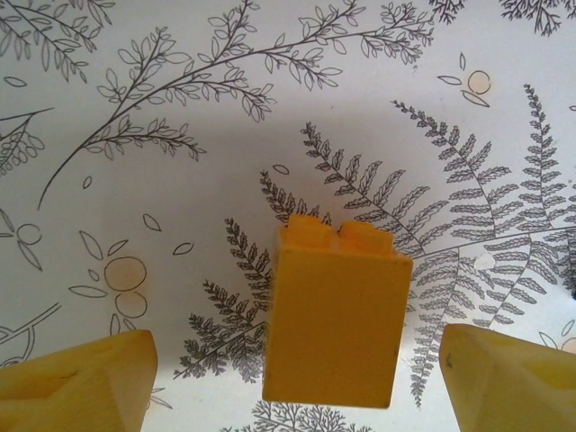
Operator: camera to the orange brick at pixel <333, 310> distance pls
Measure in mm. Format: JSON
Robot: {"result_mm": 89}
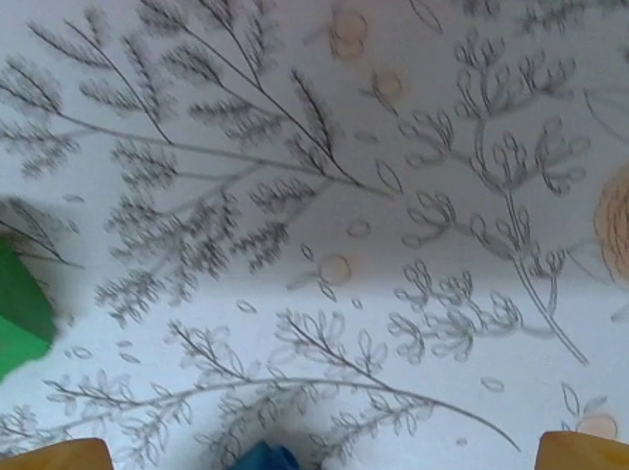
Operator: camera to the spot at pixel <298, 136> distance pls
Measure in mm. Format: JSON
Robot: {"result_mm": 160}
